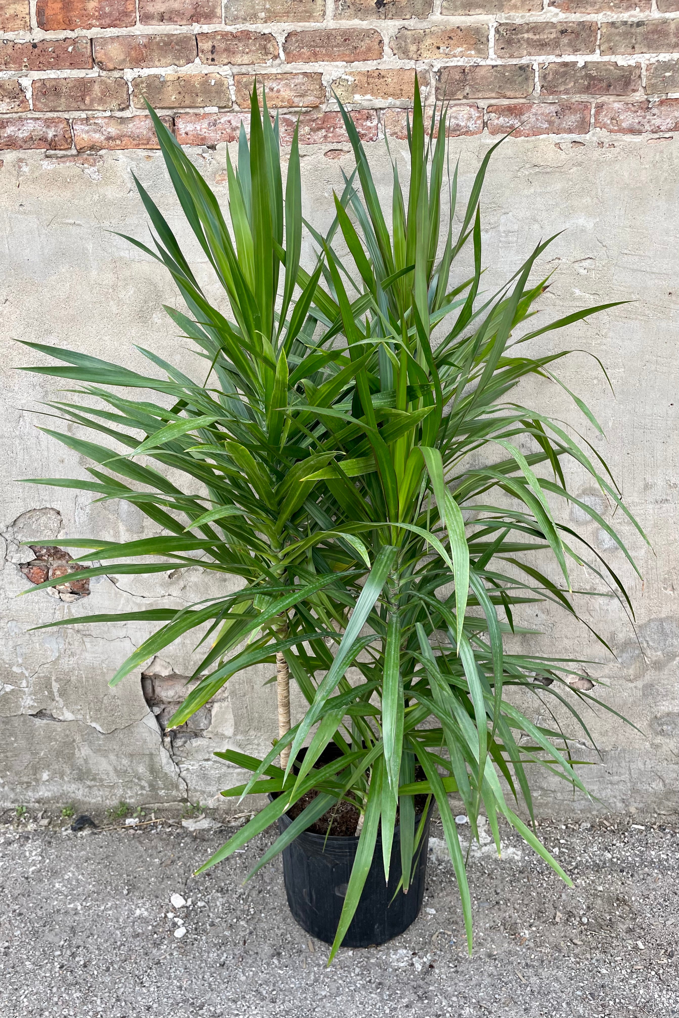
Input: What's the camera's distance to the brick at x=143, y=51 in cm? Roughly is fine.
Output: I'd estimate 187 centimeters.
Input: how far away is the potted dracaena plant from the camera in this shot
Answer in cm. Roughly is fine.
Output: Around 156 centimeters.
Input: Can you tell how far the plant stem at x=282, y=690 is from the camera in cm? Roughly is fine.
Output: 174 centimeters or so.
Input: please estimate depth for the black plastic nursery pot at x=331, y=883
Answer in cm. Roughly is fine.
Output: Its depth is about 175 centimeters.
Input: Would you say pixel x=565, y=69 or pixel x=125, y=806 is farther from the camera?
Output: I think pixel x=125, y=806.
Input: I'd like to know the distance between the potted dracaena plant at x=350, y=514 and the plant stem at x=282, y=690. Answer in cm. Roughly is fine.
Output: 40 centimeters
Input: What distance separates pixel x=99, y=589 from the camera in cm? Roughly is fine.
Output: Approximately 209 centimeters.
